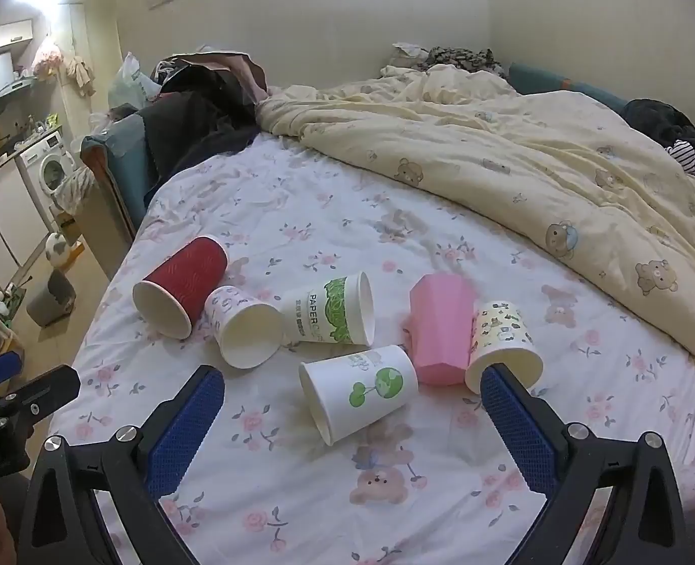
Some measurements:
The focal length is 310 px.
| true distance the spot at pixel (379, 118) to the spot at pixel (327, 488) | 68.9 centimetres |
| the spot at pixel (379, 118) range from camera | 63.4 centimetres |
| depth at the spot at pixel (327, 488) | 20.7 centimetres |
